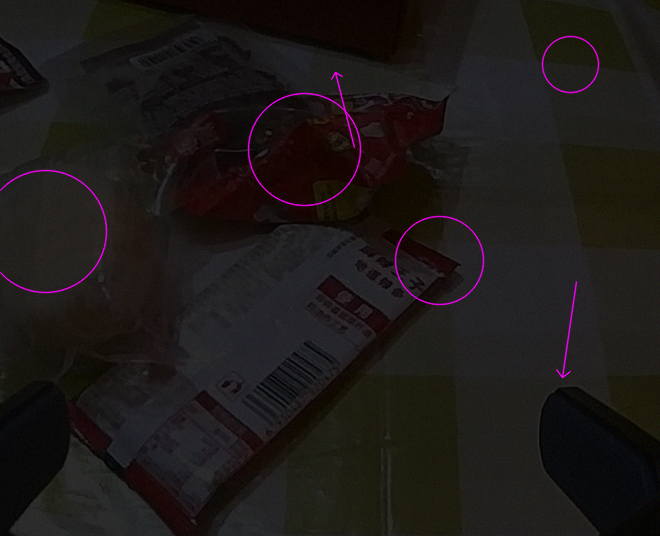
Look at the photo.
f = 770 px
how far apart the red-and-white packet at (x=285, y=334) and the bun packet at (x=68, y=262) 0.075 m
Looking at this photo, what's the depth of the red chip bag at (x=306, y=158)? 0.274 m
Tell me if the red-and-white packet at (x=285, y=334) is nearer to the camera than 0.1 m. nope
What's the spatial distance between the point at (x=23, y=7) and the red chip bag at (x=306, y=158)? 0.198 m
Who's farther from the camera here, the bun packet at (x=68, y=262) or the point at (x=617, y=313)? the point at (x=617, y=313)
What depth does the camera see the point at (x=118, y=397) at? 0.241 m
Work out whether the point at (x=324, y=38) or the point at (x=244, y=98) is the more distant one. the point at (x=324, y=38)
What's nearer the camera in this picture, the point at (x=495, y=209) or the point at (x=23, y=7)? the point at (x=495, y=209)
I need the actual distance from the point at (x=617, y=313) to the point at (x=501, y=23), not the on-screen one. 0.174 m
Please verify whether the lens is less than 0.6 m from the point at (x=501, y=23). yep
